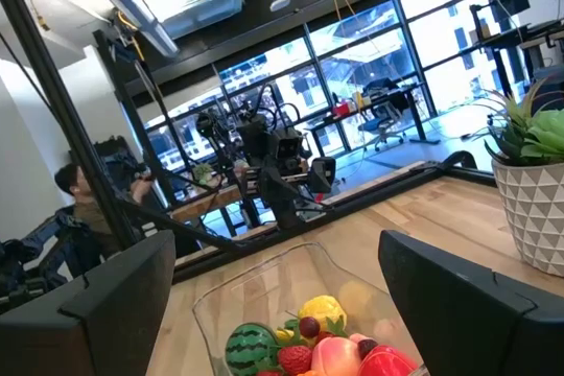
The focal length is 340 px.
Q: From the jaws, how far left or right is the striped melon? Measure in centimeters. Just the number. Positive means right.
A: -1.3
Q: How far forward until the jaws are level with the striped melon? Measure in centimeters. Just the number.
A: 18.7
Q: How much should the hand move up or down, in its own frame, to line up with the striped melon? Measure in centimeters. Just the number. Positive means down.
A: +22.9
